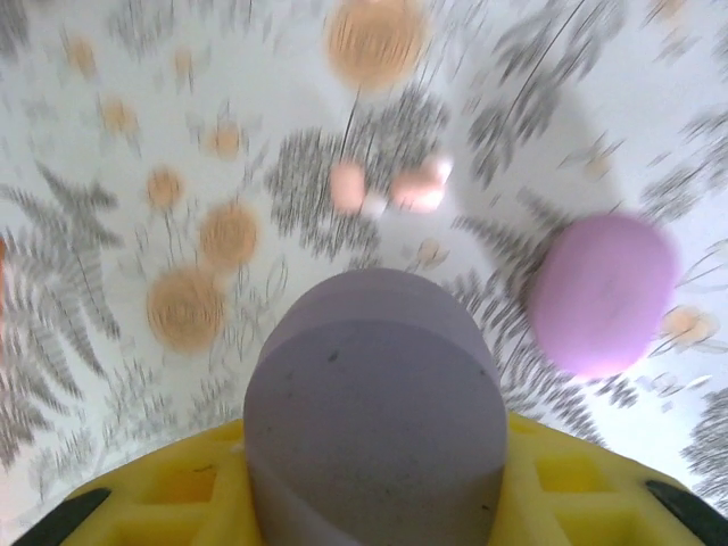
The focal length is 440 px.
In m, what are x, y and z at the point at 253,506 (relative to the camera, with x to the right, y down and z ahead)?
(-0.018, 0.036, 0.068)

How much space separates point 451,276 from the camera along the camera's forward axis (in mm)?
184

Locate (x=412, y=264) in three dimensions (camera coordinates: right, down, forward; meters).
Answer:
(0.019, -0.004, 0.187)

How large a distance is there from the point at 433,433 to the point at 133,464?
4.7cm

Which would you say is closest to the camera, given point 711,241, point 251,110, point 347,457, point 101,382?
point 347,457

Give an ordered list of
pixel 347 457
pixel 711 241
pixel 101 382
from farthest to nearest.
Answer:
pixel 101 382 → pixel 711 241 → pixel 347 457

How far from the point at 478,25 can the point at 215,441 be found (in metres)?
0.18

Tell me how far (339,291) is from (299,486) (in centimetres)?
3.0

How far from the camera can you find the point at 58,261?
0.722 feet

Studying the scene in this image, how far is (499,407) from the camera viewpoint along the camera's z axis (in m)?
0.07

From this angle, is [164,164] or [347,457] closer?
[347,457]

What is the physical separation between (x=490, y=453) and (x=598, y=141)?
0.15 meters

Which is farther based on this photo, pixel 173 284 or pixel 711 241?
pixel 173 284

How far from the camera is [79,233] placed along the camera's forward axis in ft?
0.71

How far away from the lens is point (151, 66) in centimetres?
20.5

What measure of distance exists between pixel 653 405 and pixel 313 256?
150mm

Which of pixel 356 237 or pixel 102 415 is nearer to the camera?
pixel 356 237

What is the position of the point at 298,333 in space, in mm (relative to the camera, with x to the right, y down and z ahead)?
(-10, 9, 65)

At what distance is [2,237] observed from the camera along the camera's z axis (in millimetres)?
225

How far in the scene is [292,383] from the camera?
0.07 metres

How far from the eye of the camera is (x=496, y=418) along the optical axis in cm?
6.4

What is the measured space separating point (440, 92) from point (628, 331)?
0.377 feet

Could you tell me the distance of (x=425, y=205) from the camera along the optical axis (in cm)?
17.8
